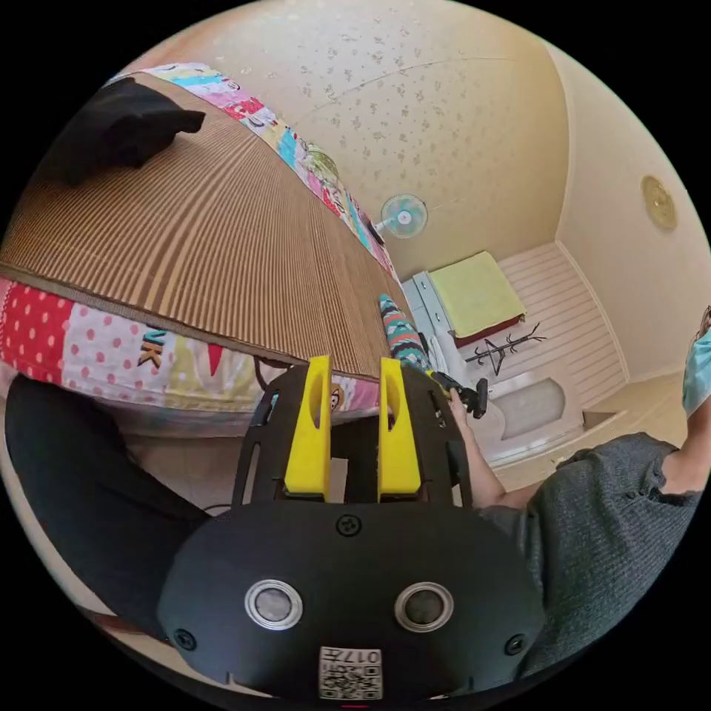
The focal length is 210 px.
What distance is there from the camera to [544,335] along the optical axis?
7.861 feet

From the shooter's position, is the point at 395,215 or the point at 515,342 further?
the point at 515,342

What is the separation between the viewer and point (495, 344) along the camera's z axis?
2757 mm

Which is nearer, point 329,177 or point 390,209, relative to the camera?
point 329,177

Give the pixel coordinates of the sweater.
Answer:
[400, 334]

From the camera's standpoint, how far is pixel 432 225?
7.169 ft

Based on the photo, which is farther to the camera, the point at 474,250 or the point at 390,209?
the point at 474,250

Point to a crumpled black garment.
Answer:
(122, 126)

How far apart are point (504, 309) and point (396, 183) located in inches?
85.07

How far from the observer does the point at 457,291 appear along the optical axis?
2.818 metres

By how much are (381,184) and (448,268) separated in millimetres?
1759

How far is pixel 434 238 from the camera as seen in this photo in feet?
7.803

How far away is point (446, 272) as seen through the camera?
115.14 inches

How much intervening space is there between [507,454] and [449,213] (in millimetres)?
3382

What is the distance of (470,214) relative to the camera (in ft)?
6.598

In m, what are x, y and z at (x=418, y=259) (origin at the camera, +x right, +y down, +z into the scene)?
(0.862, -1.494, 2.735)

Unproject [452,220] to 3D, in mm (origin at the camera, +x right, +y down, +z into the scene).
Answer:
(1180, -1795, 2110)

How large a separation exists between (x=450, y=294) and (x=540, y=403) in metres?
2.127

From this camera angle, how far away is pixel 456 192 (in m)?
1.734
